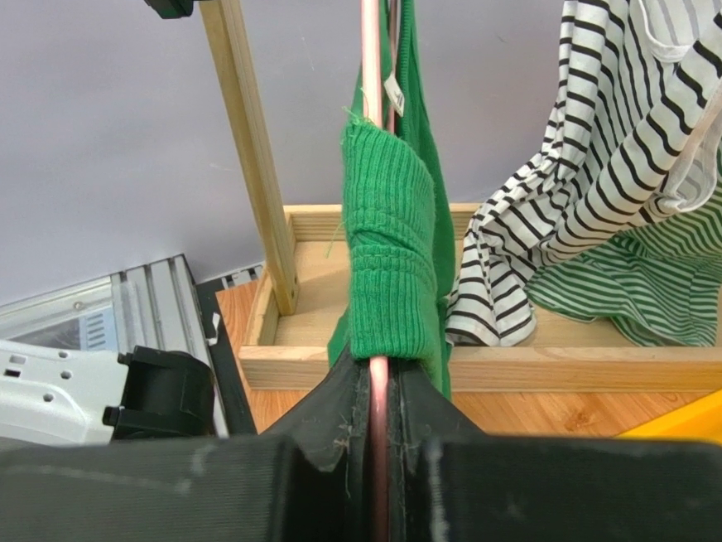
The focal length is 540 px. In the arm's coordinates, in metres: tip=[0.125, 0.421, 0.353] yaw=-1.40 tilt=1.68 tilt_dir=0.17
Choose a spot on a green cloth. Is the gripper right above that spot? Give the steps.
Green cloth: at (396, 205)
Spot straight below the gripper: (381, 357)
Offset right in the picture ~ 0.005 m
Offset up in the picture ~ 0.006 m
Picture right, in the arm's axes = (cos(yaw), sin(yaw)) = (cos(-1.40), sin(-1.40)) = (0.170, -0.985)
Picture up, in the arm's axes = (-sin(yaw), cos(yaw)) = (0.985, 0.170)
Move = offset right * picture right + offset up * picture up = 0.005 * (0.170, -0.985) + 0.006 * (0.985, 0.170) = (0.007, -0.004) m
New position = tip + move = (0.125, 0.421) + (0.007, -0.004) = (0.132, 0.417) m
Length of the move = sqrt(0.007**2 + (-0.004)**2) = 0.008 m
Lined up (within 0.02 m)? 0.008 < 0.02, so yes
